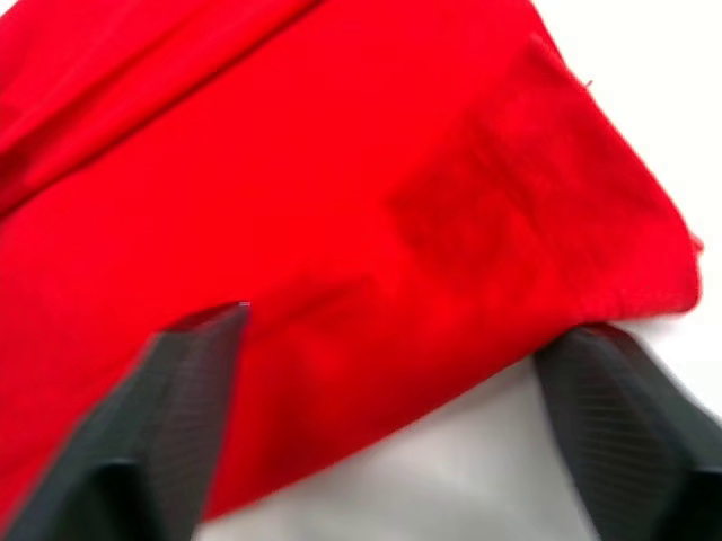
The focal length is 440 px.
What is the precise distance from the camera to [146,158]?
162mm

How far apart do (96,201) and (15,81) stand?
71mm

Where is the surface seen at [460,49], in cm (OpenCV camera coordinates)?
(2.6, -5.6, 11.3)

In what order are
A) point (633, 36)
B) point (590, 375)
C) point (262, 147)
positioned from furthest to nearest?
point (262, 147)
point (633, 36)
point (590, 375)

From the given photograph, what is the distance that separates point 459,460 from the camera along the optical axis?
97 mm

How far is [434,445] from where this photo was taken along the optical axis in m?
0.10

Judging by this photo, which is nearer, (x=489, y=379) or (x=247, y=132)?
(x=489, y=379)

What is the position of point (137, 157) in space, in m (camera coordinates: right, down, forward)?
(-0.084, -0.041, 0.164)

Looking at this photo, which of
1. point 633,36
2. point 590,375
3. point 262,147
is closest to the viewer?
point 590,375

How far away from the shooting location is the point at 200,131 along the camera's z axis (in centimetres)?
15.4

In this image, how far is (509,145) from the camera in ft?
0.32

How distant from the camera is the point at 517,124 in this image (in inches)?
3.84

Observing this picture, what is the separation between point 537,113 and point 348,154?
2.02 inches

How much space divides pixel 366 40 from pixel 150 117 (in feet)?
0.28

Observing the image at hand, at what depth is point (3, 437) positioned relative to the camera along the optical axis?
155mm

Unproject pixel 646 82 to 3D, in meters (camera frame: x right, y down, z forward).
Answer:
(0.063, -0.041, 0.096)

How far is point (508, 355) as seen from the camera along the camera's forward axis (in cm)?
8.7

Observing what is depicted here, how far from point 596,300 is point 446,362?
3.3 cm

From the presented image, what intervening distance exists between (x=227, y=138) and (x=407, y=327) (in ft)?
0.30

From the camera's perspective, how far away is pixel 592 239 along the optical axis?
0.281ft

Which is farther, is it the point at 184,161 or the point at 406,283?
the point at 184,161

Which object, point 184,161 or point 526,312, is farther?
point 184,161
